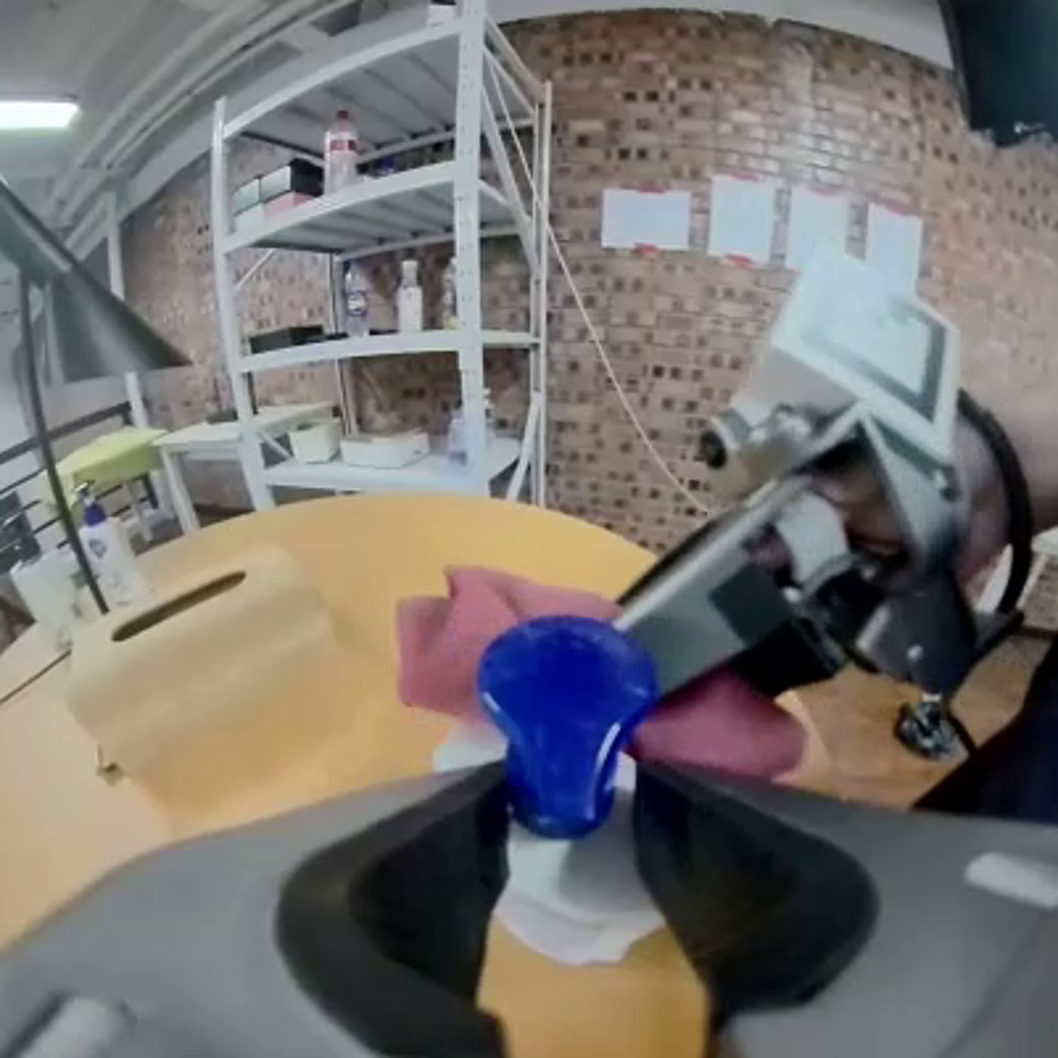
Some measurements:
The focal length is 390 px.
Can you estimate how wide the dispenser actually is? roughly 4.1 centimetres
